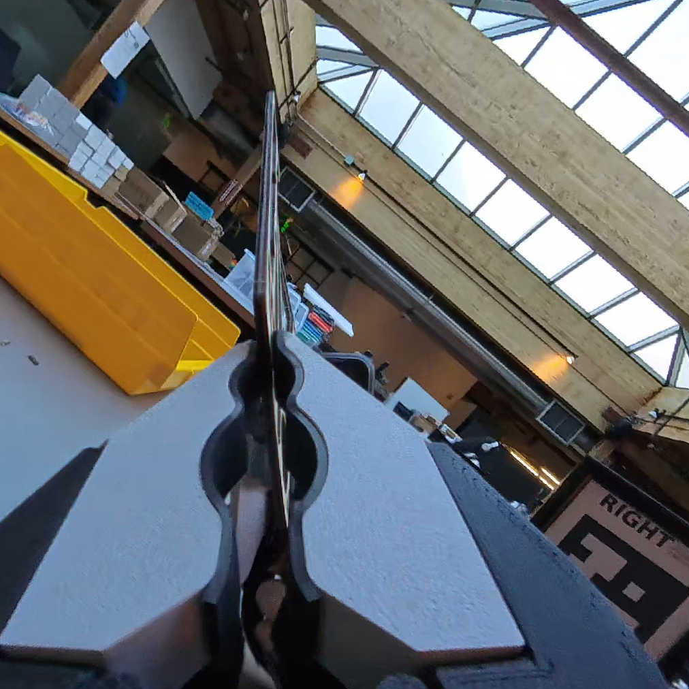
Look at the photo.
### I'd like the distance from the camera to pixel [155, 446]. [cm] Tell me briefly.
Maybe 9.1 cm.

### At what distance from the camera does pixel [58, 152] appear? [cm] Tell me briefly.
Pixel [58, 152] sits about 280.6 cm away.

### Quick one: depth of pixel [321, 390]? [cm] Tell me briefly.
About 11.0 cm.

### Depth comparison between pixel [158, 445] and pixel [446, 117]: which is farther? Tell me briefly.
Pixel [446, 117], I'd say.

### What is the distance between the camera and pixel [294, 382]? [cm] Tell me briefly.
Maybe 11.4 cm.

